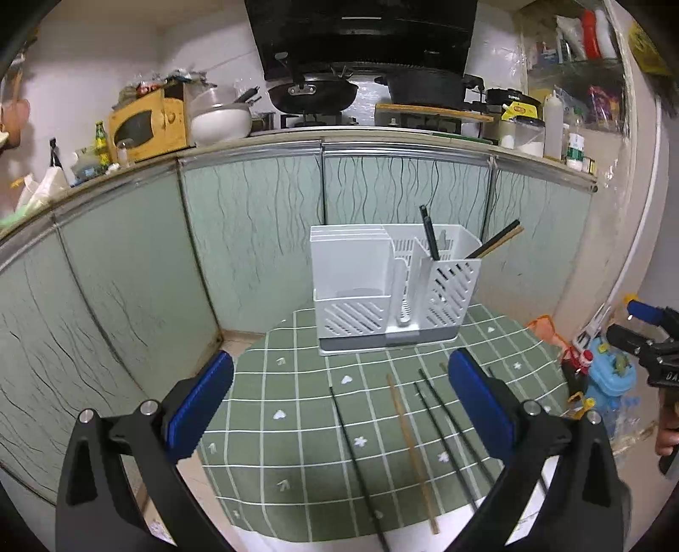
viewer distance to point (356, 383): 14.0 inches
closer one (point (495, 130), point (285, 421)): point (285, 421)
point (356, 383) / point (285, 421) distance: 4.5 inches
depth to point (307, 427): 11.7 inches
